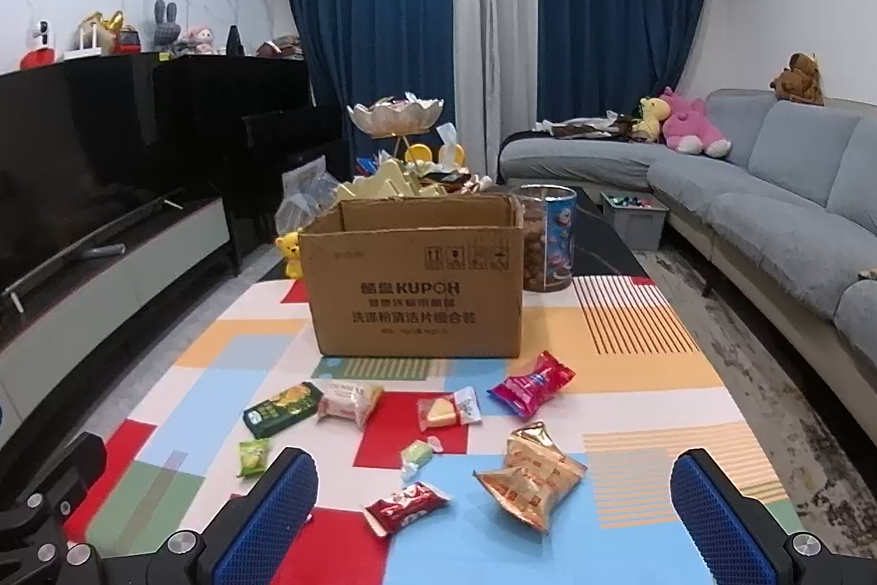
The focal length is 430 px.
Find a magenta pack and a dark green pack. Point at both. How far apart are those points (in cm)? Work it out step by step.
Magenta pack: pixel (532, 385), depth ≈ 39.4 cm
Dark green pack: pixel (282, 409), depth ≈ 38.4 cm
Offset across the image ≈ 24.5 cm
Depth offset = 39.4 − 38.4 = 1.0 cm
Distance = √(offset across the image² + depth offset²) = √(24.5² + 1.0²) = 24.5 cm
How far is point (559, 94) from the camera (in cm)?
256.9
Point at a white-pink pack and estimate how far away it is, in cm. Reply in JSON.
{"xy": [349, 402], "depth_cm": 37.5}
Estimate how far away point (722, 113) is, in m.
2.183
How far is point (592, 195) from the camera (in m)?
2.047
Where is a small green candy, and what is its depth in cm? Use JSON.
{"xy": [252, 458], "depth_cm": 31.8}
